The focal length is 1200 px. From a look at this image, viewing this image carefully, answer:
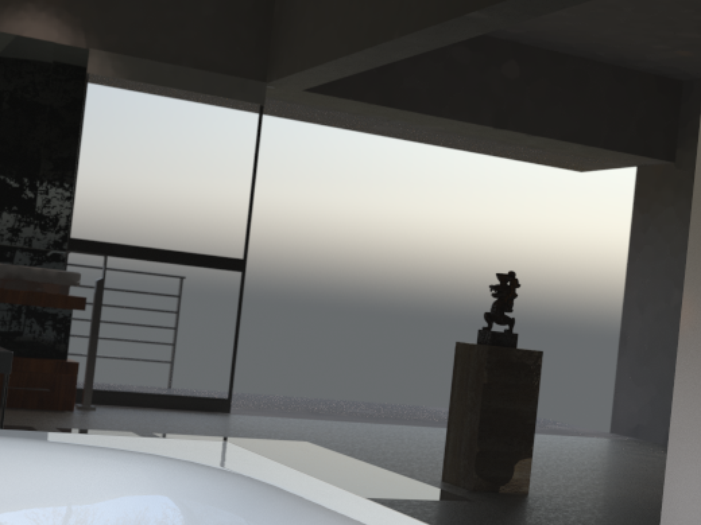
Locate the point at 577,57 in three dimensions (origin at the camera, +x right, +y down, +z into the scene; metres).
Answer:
(0.77, -0.70, 4.08)

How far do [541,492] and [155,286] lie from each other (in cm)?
152

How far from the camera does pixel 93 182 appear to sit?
337 cm

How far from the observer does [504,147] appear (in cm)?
396

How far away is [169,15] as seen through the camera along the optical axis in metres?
3.46

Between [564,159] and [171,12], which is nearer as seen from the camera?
[171,12]

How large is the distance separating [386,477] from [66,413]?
1040mm

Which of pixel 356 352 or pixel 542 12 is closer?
pixel 356 352

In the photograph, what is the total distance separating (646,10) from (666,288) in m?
0.98

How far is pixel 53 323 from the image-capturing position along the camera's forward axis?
10.9 ft

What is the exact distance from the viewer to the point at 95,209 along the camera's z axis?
3.37m

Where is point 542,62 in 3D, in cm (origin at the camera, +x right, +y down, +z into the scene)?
(64, -67, 402)

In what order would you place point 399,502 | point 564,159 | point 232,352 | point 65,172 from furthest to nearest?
1. point 564,159
2. point 399,502
3. point 232,352
4. point 65,172

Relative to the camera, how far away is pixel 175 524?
1827 mm

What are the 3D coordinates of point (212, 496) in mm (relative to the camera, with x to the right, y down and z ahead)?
(-211, 357, 1817)

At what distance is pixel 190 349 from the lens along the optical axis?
3493mm

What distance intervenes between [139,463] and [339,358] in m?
1.77

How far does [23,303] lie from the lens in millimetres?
3283

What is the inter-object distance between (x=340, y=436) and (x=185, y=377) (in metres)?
0.54

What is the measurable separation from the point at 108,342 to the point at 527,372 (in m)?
1.43

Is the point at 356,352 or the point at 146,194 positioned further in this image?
the point at 356,352

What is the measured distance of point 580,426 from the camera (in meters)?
4.10

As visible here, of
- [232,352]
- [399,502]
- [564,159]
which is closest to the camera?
[232,352]
